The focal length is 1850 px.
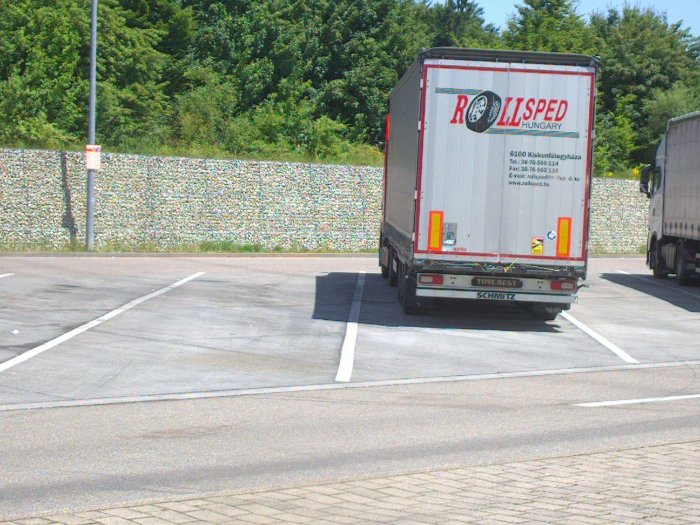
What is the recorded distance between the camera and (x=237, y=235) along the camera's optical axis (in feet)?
170

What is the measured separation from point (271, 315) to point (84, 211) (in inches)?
849

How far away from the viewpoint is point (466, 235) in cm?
2662

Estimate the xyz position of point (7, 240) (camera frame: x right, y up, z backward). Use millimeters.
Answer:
(-8602, 549, -46612)

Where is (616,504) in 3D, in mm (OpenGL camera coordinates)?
(1379, -1244, -9546)

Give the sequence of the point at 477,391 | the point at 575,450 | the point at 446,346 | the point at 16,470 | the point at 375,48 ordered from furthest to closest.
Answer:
the point at 375,48 → the point at 446,346 → the point at 477,391 → the point at 575,450 → the point at 16,470

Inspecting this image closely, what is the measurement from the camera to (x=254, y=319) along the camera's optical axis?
2669 cm

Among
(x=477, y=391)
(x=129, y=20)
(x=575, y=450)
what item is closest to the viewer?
(x=575, y=450)

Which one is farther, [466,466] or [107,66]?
[107,66]

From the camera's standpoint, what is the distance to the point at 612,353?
77.3ft

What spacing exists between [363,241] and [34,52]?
11119 millimetres

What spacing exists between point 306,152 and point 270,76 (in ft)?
8.37

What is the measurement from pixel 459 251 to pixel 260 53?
103 ft

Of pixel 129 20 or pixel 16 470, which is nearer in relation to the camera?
pixel 16 470

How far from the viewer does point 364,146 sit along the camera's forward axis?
5866 centimetres

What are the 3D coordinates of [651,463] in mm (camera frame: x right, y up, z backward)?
(1824, -1210, -11161)

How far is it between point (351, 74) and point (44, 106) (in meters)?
13.3

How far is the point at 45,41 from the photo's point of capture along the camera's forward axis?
2023 inches

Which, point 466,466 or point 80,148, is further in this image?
point 80,148

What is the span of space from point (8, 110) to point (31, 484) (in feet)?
132

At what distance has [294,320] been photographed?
26914 mm

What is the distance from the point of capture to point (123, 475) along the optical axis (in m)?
11.1

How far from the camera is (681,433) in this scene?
1392cm
